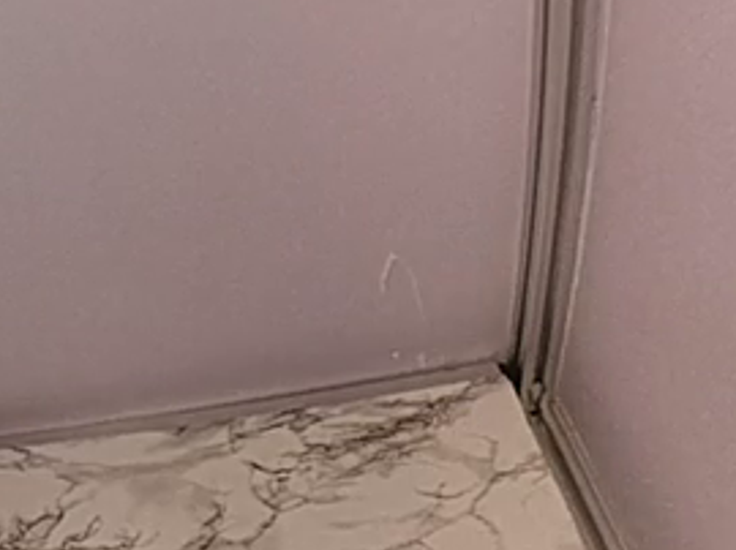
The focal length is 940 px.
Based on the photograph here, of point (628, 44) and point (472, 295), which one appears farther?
point (472, 295)

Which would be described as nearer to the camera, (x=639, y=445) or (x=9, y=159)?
(x=9, y=159)

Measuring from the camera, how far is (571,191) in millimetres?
603

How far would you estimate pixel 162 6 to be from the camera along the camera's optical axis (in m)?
0.50

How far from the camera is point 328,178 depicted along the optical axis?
1.928ft

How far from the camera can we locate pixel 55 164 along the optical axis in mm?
534

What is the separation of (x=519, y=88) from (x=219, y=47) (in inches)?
7.56

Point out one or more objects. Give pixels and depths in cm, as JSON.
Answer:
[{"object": "table", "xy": [391, 513], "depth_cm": 58.0}]

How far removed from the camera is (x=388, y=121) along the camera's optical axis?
0.57 meters

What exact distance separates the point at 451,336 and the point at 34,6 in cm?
37.2

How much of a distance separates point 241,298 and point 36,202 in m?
0.15

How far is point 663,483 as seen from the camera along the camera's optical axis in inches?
21.31

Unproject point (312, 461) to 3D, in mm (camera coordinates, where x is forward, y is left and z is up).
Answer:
(614, 35, -123)

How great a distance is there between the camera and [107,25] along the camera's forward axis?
0.50 metres

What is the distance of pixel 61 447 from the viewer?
61.8 centimetres

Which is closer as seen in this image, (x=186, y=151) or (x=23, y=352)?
(x=186, y=151)

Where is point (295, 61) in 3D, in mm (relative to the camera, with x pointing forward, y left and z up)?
(538, 40, 124)

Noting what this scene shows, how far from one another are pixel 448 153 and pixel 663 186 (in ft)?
0.49
